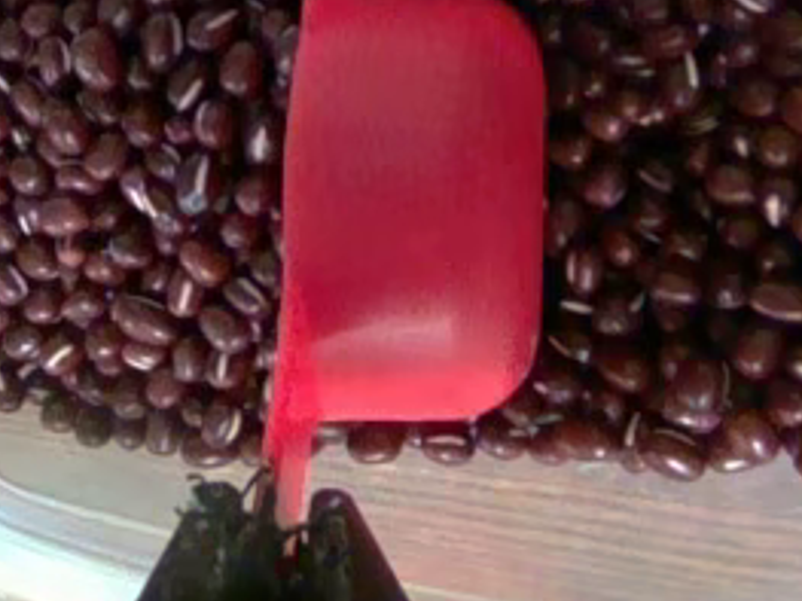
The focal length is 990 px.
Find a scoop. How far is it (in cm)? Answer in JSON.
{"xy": [410, 312], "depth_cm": 10.6}
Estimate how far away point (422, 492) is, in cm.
18.6
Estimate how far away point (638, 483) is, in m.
0.165
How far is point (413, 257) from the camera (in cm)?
10.6
